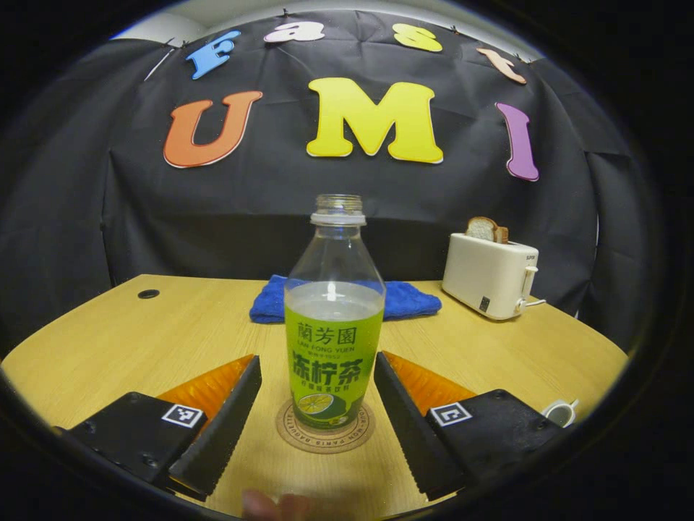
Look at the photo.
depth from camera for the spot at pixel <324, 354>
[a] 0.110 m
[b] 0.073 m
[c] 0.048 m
a
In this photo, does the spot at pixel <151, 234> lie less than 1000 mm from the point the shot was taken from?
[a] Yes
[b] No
a
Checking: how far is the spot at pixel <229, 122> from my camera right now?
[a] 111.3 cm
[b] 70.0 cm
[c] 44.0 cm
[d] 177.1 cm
c
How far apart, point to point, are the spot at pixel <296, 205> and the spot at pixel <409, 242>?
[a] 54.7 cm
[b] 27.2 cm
b
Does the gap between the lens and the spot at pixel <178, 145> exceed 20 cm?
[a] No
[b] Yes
b
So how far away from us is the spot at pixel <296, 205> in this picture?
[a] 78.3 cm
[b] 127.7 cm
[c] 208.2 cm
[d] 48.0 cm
d
